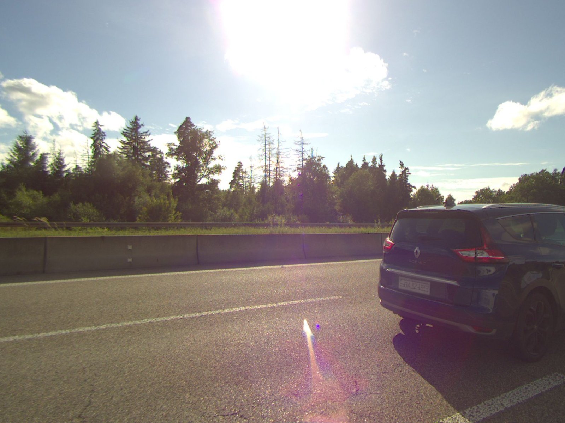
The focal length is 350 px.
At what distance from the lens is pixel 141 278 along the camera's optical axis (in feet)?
24.7

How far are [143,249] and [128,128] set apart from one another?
7981 cm

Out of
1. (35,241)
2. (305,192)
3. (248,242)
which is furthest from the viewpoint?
(305,192)

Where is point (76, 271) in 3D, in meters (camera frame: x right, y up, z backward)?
(-4.71, -1.34, -8.27)

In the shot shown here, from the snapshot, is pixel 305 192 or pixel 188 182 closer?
pixel 188 182

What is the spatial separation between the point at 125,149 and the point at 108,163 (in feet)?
60.8

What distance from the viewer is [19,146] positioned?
66897mm

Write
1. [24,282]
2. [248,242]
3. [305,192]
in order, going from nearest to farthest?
1. [24,282]
2. [248,242]
3. [305,192]

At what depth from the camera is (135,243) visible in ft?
30.7

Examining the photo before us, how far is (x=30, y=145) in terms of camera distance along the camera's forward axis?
68.5 meters

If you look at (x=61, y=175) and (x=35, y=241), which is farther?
(x=61, y=175)

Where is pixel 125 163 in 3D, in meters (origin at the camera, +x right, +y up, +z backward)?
(-29.15, 8.61, -66.84)

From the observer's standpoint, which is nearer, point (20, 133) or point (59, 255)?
point (59, 255)

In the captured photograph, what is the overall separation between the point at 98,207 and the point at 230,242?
55637 mm

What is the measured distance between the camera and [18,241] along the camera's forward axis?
8291mm

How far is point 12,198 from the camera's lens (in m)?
17.5

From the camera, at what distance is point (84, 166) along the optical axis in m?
75.3

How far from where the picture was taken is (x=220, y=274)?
8.25 meters

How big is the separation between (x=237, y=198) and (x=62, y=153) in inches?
1329

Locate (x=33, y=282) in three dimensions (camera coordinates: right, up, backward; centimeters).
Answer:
(-487, -133, -710)

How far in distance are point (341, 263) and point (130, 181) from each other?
6591 centimetres

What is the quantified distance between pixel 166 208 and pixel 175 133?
136ft

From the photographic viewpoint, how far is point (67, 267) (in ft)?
28.0
